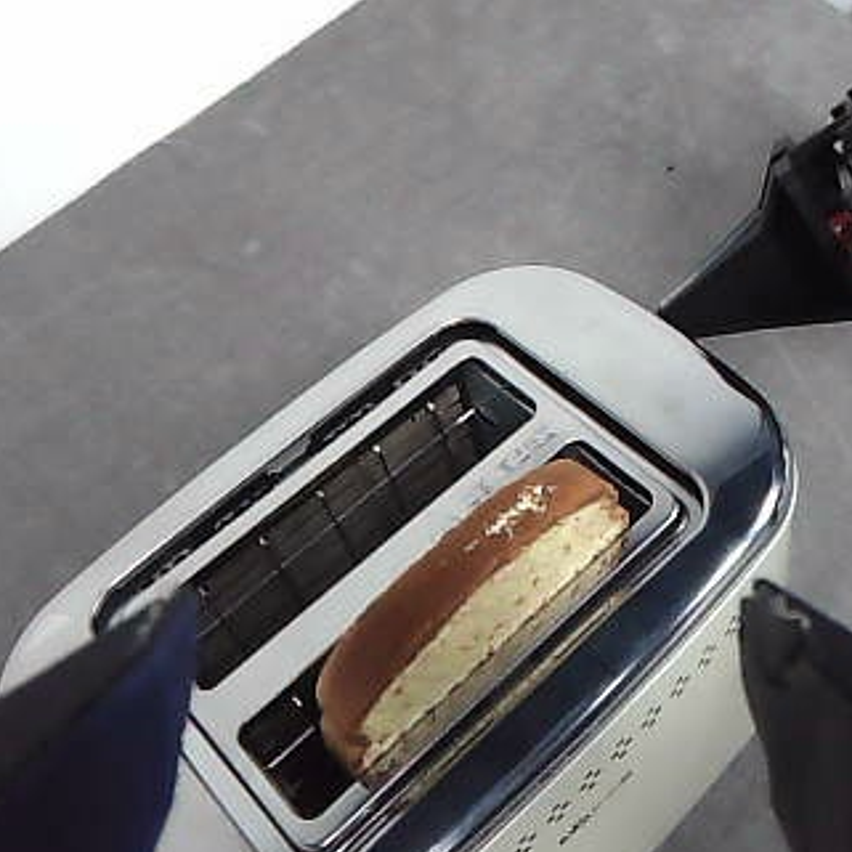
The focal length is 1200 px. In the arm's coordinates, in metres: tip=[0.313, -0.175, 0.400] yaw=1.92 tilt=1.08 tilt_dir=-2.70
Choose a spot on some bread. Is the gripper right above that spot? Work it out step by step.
Bread: pixel (431, 638)
Going straight down, the gripper lands: below the image
Offset right in the image ≈ -0.041 m
Offset up in the image ≈ 0.091 m
Image right, in the arm's axes = (cos(yaw), sin(yaw)) = (cos(1.92), sin(1.92)) = (-0.342, 0.940)
Image up, in the arm's axes = (-sin(yaw), cos(yaw)) = (-0.940, -0.342)
Move = offset right × image right + offset up × image up = -0.041 × (-0.342, 0.940) + 0.091 × (-0.940, -0.342) = (-0.072, -0.070) m
Goal = tip + move = (0.313, -0.175) + (-0.072, -0.070) = (0.241, -0.245) m
Distance to move = √((-0.072)² + (-0.070)²) = 0.100 m
Lined up (within 0.02 m)? 0.100 ≥ 0.02, so no
